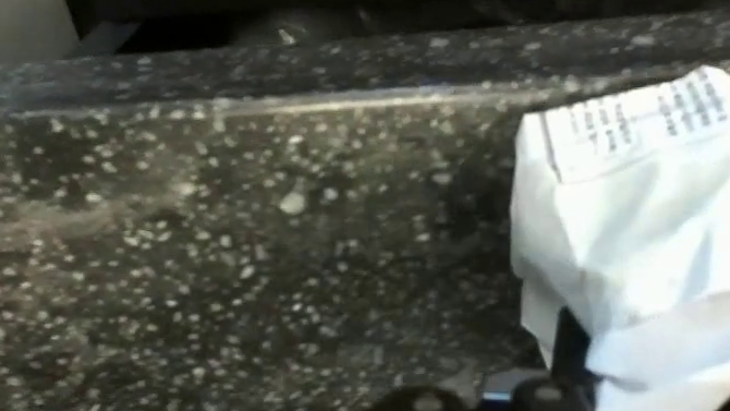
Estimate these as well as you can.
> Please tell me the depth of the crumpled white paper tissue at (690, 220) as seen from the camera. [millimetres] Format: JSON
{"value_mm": 116}
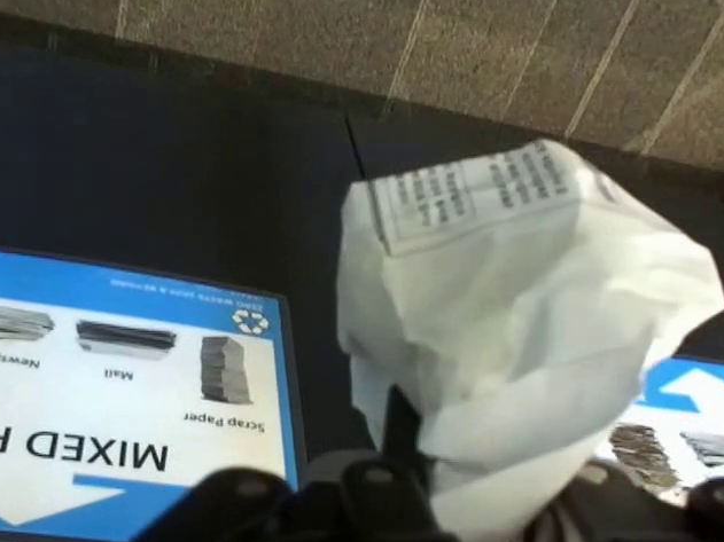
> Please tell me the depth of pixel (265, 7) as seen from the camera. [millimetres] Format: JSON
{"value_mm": 902}
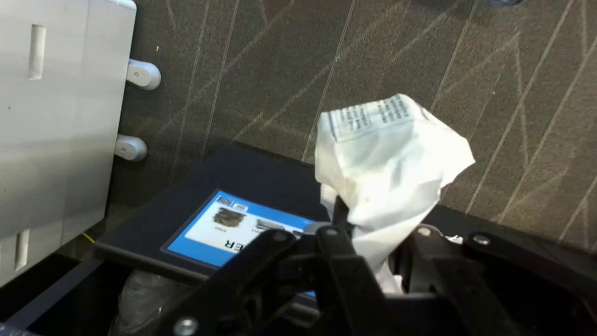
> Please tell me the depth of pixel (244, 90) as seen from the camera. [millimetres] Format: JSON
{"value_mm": 1054}
